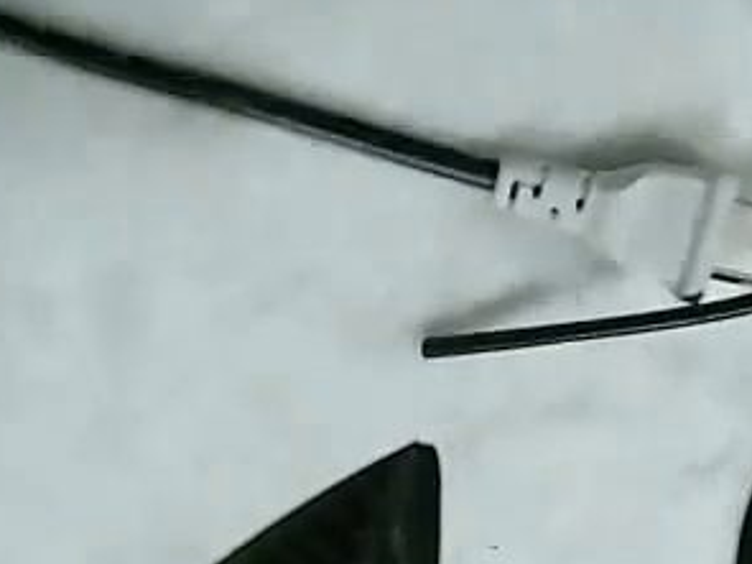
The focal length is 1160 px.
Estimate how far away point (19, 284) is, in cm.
18.2
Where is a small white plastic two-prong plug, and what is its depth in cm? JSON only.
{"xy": [661, 220], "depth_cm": 18.8}
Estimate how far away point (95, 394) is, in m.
0.190
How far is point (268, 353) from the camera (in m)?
0.194
